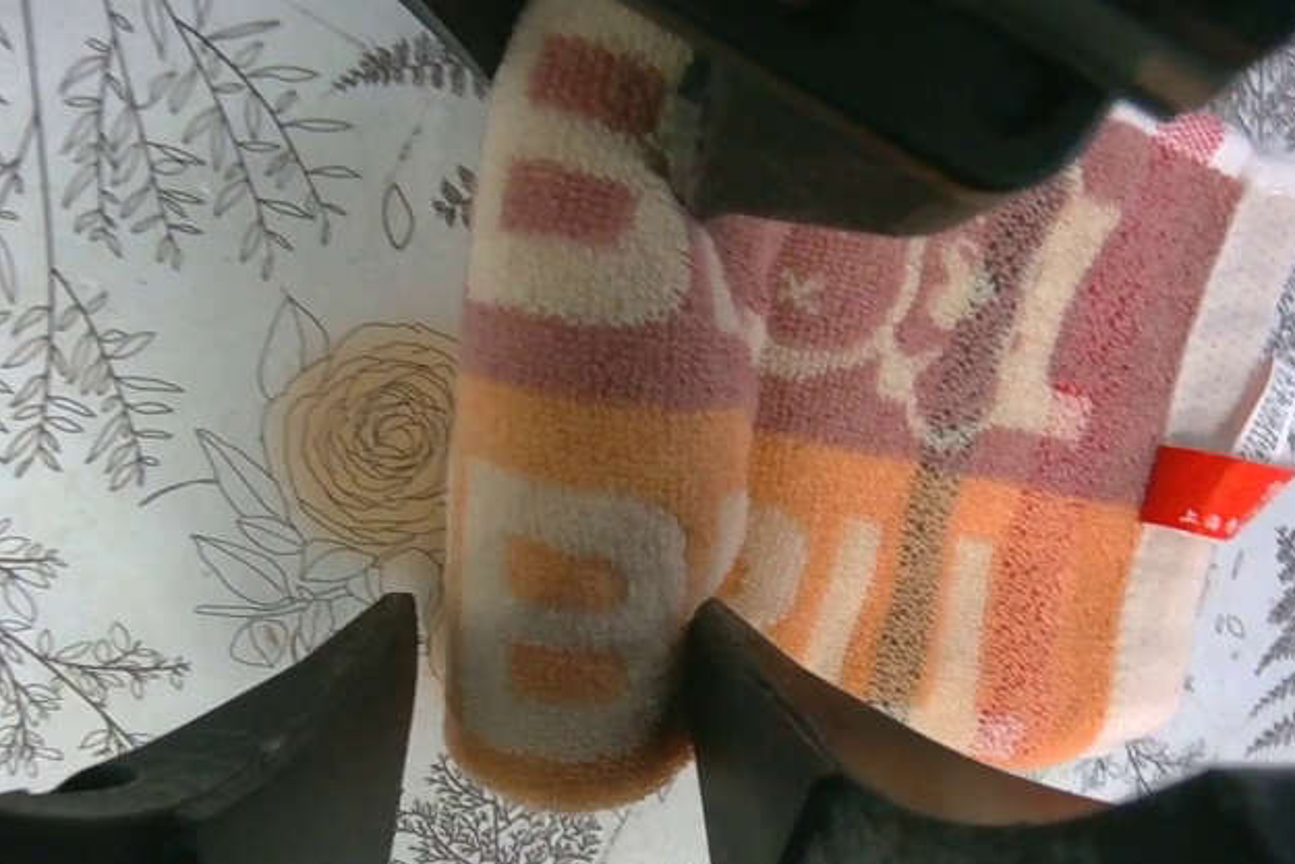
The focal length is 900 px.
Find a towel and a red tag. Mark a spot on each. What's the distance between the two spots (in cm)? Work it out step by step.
Towel: pixel (827, 425), depth ≈ 14.7 cm
Red tag: pixel (1213, 487), depth ≈ 16.3 cm
Gap across the image ≈ 7.6 cm
Depth gap = 16.3 - 14.7 = 1.6 cm
Straight-line distance = √(gap across the image² + depth gap²) = √(7.6² + 1.6²) = 7.8 cm
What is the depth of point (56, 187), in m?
0.125
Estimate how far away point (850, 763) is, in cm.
7.9
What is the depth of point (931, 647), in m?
0.165
